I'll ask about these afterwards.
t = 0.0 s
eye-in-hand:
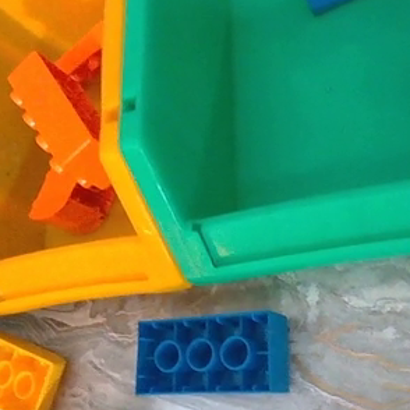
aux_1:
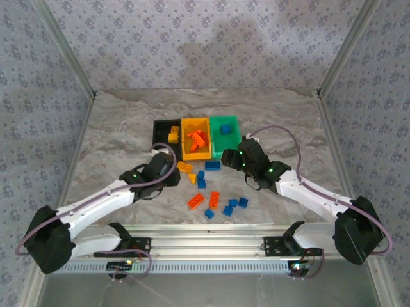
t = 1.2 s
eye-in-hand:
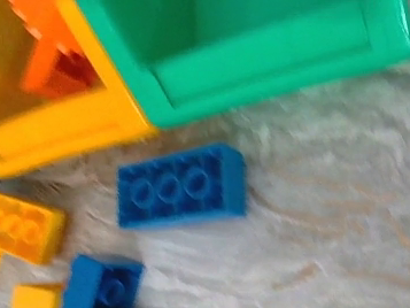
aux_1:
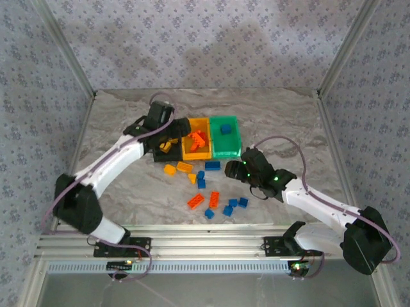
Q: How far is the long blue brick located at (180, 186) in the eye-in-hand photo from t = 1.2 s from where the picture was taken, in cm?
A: Roughly 21.2cm.
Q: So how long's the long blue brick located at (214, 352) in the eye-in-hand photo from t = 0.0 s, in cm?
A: Roughly 6.7cm.
